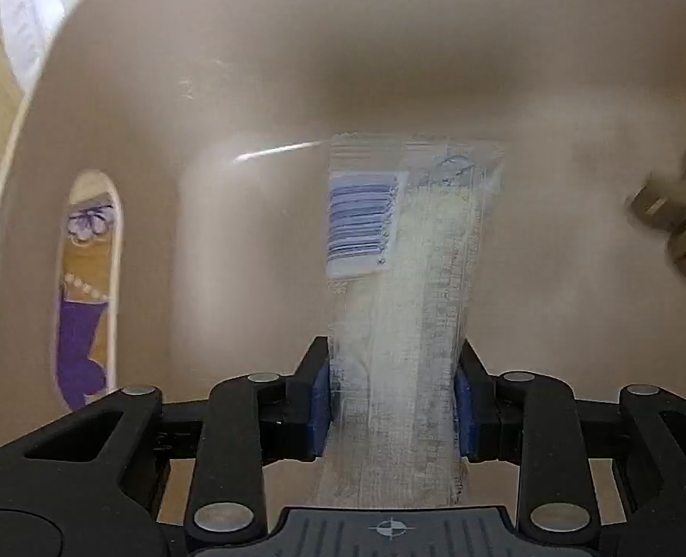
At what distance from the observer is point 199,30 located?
0.18 meters

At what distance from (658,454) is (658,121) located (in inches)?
8.02

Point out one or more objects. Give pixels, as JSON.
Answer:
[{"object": "clear-wrapped snack packet", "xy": [402, 265]}]

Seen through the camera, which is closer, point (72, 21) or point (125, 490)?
point (125, 490)

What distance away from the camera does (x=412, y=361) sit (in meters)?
0.13

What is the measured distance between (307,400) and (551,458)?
48 mm

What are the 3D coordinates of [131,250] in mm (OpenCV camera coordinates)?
(-80, -10, 206)

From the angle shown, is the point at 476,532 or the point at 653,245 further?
the point at 653,245

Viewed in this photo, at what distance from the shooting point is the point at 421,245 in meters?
0.13

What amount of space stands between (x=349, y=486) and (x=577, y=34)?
0.19 meters

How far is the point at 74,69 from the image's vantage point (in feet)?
0.56

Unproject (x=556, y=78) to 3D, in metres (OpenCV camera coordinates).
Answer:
(0.091, -0.087, 0.225)

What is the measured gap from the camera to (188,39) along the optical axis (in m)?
0.18

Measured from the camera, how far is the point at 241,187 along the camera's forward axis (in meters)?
0.24

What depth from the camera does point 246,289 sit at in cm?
22.8

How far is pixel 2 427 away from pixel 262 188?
0.484 ft

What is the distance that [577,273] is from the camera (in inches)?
8.32

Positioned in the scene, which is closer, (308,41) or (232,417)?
(232,417)
